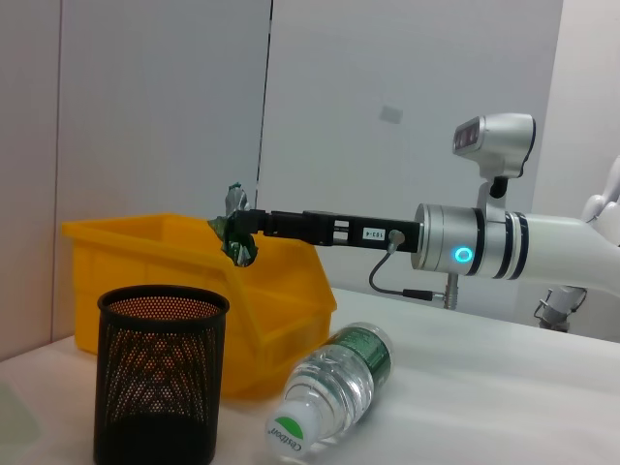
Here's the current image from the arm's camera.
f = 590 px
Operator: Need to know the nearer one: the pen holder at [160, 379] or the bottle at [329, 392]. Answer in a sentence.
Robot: Between the pen holder at [160, 379] and the bottle at [329, 392], the one that comes first in depth is the pen holder.
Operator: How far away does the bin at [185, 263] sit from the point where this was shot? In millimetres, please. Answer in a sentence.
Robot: The z-distance from the camera to the bin at [185, 263] is 473mm.
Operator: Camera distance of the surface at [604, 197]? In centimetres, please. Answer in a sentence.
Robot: In camera coordinates, the surface at [604, 197] has a depth of 206.4cm.
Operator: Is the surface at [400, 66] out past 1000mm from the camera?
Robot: Nope
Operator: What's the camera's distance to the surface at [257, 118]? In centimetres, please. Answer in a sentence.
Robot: The surface at [257, 118] sits 88.5cm from the camera.
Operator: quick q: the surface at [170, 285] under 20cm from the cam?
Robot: Nope
